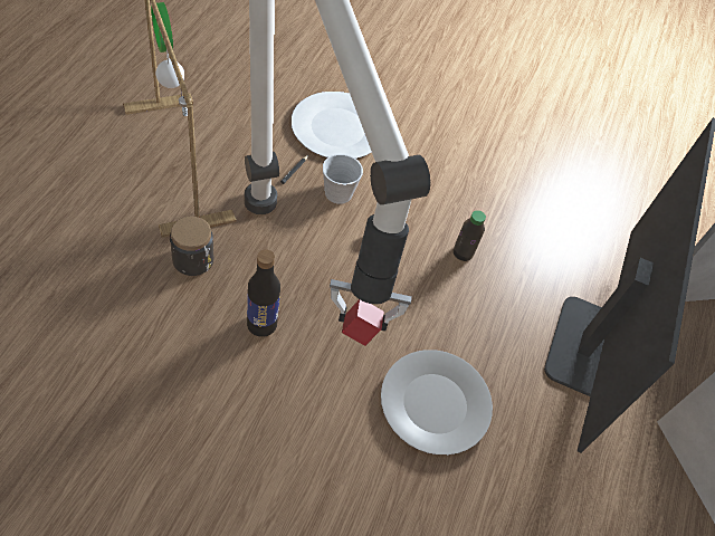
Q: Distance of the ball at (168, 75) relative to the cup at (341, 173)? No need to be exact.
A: About 44 cm.
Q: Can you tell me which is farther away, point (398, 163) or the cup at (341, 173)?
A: The cup at (341, 173) sits farther back.
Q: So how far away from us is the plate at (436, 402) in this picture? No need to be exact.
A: The plate at (436, 402) sits about 142 cm away.
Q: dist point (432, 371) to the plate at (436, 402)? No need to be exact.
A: 7 cm
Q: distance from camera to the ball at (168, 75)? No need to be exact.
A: That's 144 cm.
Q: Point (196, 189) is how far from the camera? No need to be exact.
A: Around 149 cm.
